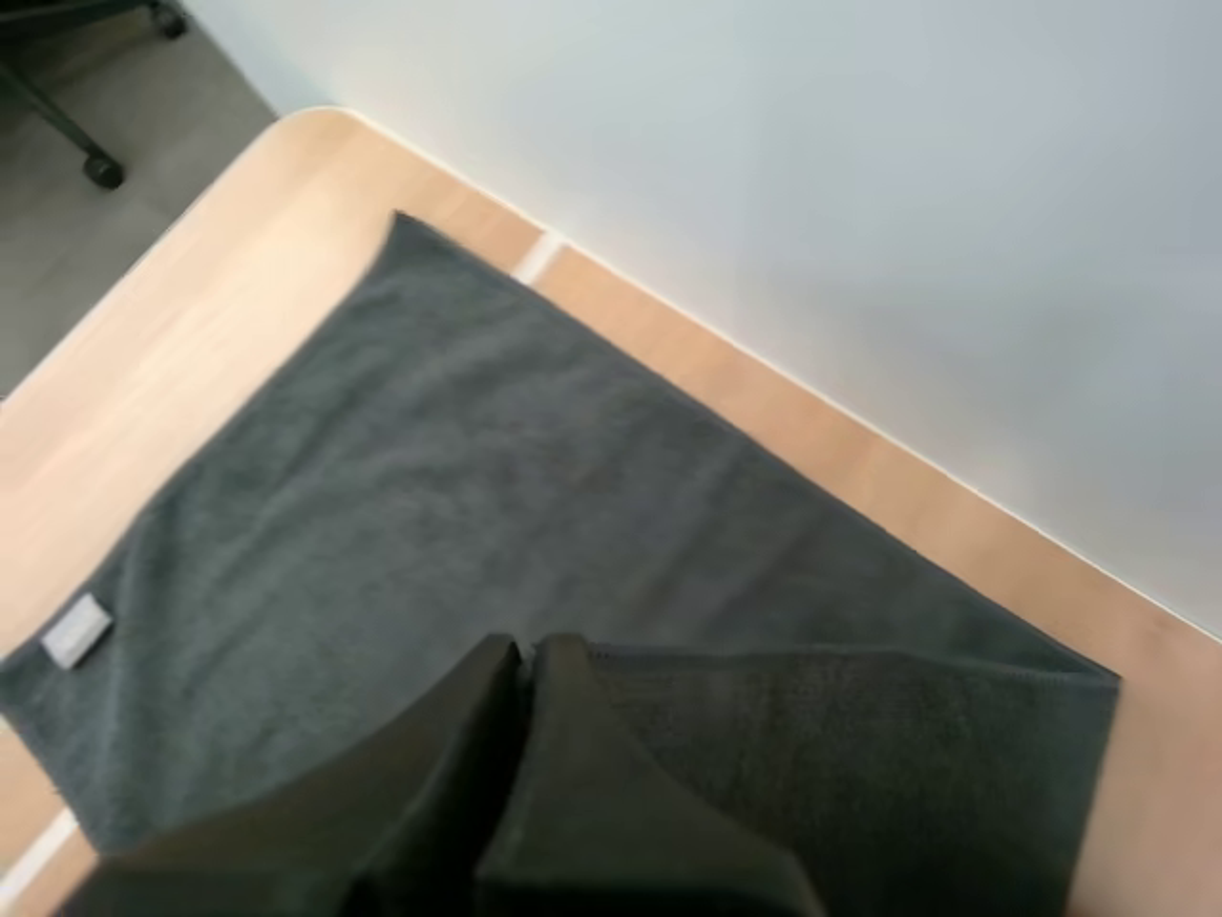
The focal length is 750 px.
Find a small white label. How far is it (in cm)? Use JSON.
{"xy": [77, 627], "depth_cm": 37.9}
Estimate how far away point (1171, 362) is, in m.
0.18
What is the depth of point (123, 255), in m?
1.44
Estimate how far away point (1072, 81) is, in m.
0.14
